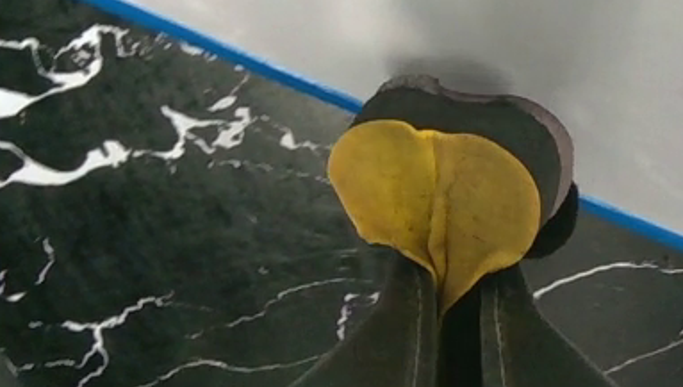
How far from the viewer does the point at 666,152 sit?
15.9cm

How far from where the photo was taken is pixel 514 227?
0.371ft

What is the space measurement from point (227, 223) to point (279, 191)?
0.052 feet

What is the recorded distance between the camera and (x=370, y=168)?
119 millimetres

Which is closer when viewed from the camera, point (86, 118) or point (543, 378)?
point (543, 378)

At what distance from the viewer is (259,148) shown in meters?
0.179

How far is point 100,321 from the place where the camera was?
211mm

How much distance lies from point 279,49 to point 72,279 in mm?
84

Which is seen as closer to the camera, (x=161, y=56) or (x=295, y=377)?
(x=161, y=56)

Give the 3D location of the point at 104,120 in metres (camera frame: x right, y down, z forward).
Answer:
(-0.052, -0.017, 0.184)

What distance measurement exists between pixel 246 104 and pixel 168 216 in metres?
0.036

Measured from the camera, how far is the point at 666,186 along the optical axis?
0.532 feet

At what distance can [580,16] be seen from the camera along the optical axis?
0.150 metres

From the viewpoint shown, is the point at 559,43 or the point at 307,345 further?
the point at 307,345

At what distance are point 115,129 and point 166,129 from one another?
12 mm

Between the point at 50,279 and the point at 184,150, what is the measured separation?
5.4 centimetres

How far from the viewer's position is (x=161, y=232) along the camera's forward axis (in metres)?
0.194

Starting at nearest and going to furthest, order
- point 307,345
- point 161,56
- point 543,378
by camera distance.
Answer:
point 543,378 → point 161,56 → point 307,345

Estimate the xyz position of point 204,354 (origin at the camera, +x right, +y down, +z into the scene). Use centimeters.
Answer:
(-3.4, 4.1, 20.9)

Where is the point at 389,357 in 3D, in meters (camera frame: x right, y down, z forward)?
(0.006, 0.019, 0.092)

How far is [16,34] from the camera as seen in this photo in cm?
17.8

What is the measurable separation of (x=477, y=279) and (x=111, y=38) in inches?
3.95

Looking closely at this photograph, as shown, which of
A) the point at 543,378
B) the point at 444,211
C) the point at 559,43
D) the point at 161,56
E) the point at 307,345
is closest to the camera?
the point at 543,378
